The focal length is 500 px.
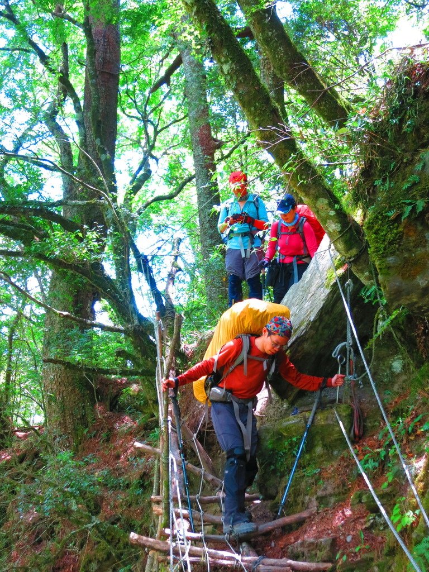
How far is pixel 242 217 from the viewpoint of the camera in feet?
23.3

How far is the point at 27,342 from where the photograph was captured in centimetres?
896

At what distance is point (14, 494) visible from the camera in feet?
27.8

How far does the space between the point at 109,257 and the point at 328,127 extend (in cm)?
468

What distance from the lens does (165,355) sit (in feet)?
22.2

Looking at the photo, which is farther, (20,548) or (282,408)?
(20,548)

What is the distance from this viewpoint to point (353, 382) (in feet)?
19.4

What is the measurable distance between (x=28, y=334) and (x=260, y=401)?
340 inches

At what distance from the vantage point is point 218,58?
5.27 metres

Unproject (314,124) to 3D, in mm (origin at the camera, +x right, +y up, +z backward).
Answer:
(1353, 2183, -6738)

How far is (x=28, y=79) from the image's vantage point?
397 inches

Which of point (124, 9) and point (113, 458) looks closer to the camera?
point (113, 458)

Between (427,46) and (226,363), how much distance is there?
349 centimetres

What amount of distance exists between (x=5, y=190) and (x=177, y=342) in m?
4.71

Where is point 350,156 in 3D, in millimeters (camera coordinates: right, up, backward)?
(1341, 1275, -4922)

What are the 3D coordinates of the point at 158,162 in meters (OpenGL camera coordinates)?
(-1.54, 3.40, -13.73)

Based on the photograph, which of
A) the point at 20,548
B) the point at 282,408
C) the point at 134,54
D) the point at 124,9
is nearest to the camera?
the point at 282,408

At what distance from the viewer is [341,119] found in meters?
5.57

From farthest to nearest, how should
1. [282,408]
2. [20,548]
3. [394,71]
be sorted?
1. [20,548]
2. [282,408]
3. [394,71]

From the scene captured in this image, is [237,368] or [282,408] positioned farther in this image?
[282,408]

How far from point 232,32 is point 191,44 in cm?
565

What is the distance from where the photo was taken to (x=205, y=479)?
6660mm

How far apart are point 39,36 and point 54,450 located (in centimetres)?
857
